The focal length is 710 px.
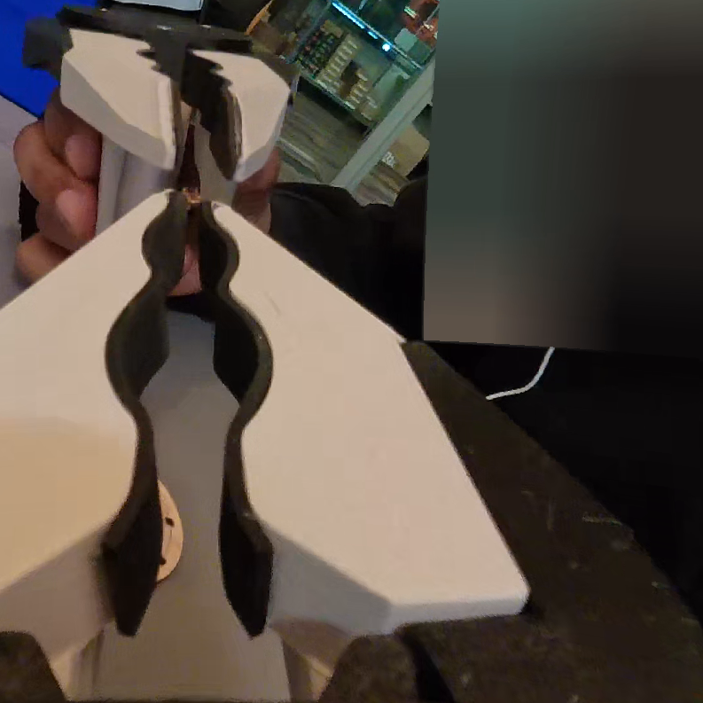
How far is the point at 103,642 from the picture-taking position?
0.610 feet

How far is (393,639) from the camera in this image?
68 mm

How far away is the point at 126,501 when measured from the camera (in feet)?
0.24

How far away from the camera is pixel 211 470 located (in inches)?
10.98

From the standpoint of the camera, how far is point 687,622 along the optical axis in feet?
0.24
